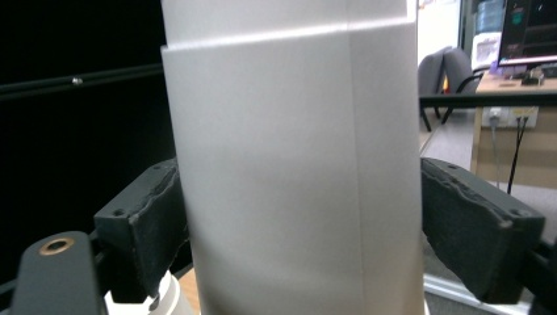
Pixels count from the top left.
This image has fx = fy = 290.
1. Report the depth value at pixel (426, 41).
Approximately 4.18m.
2. What is the distance between the camera and pixel (428, 26)?
Approximately 4.11m.
3. How much farther from the viewer is pixel (427, 24) than pixel (511, 15)?
Approximately 2.81m.
4. Is the camera more than 1m away from pixel (421, 76)?
Yes.
5. Is pixel (84, 70) more remote from the camera than pixel (461, 13)?
No.
